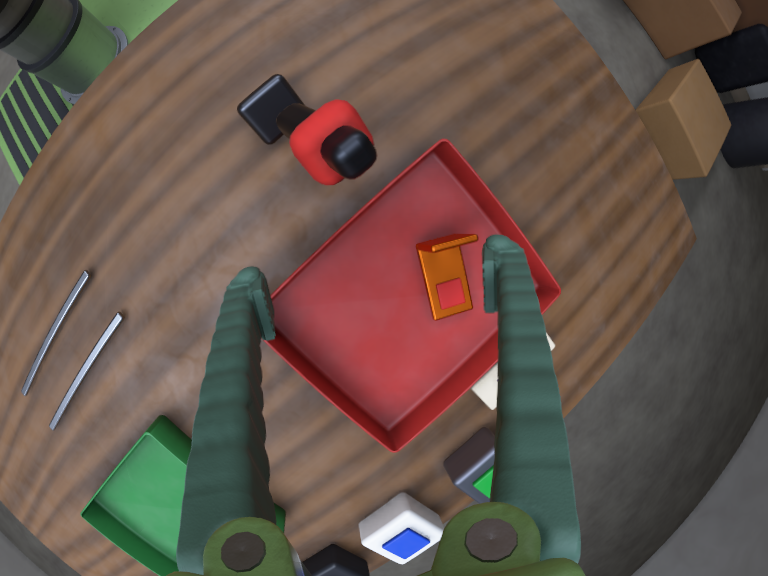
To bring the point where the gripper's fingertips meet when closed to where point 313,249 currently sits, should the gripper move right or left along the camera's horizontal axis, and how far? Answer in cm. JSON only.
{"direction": "left", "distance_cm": 7.0}

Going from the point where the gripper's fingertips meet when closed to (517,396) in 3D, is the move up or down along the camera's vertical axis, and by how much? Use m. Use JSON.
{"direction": "down", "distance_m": 0.036}

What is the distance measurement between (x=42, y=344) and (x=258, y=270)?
0.404 metres

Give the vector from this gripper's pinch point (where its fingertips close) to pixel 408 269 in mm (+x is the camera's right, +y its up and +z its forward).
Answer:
(33, 14, 157)

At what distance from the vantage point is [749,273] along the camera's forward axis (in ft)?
5.262

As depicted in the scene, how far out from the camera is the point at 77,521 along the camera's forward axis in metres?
0.368

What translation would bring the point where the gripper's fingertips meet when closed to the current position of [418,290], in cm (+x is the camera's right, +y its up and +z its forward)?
(4.5, -0.9, 16.3)

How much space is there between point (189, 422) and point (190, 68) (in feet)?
1.416

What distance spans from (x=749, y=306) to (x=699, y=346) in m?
0.848

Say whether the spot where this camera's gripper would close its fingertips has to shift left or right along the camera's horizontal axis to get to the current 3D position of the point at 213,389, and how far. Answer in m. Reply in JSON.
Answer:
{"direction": "left", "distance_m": 0.052}

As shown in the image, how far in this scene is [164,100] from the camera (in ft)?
1.044

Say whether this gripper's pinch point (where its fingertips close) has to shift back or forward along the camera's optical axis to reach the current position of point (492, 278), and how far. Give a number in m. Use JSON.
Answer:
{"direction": "back", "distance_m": 0.042}

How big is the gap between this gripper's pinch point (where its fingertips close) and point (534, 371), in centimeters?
14.8

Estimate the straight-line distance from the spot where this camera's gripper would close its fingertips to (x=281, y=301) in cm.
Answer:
17.7

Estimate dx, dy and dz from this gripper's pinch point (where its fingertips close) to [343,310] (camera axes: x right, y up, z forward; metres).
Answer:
(-0.038, -0.031, 0.153)

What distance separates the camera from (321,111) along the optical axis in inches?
8.51

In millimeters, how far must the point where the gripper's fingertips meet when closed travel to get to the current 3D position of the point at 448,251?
174

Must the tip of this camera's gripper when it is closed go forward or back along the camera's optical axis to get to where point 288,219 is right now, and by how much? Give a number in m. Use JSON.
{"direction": "forward", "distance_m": 0.132}

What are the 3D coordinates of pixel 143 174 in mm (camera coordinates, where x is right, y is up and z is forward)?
(-276, 130, 328)

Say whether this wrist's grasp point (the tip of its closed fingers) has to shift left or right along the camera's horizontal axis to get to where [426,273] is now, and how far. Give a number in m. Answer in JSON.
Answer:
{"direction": "right", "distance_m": 0.052}
